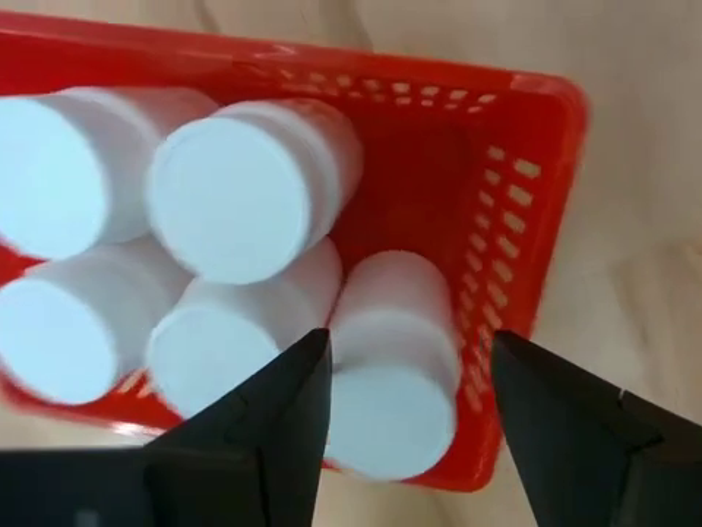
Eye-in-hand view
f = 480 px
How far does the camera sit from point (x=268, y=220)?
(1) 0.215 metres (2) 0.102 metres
(2)
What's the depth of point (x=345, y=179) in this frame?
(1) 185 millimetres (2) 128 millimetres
(2)
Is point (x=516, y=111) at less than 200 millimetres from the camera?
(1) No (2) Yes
(2)
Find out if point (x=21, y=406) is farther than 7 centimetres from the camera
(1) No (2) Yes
(2)
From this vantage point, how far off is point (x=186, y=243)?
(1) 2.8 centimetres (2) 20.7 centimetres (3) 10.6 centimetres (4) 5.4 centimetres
(3)
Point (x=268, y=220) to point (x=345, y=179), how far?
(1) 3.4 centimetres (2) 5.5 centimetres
(1)
